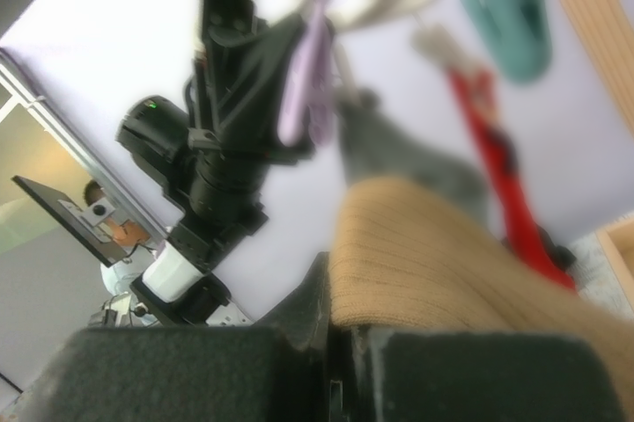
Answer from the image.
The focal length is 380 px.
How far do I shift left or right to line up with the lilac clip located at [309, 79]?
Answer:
Left 1.4 cm.
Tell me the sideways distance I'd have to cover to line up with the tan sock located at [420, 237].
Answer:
Right 2.4 cm.
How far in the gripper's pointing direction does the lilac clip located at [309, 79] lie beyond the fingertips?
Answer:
9.6 cm.
